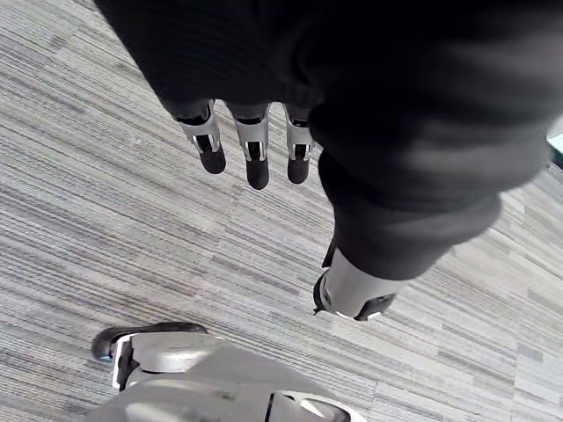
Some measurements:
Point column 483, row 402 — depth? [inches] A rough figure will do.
26 in.

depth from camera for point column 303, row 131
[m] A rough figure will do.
0.14 m.

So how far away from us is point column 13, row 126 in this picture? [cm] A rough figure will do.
42 cm.

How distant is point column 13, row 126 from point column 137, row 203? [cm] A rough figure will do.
22 cm.

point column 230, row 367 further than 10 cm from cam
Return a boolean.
True

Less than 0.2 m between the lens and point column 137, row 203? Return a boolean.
False

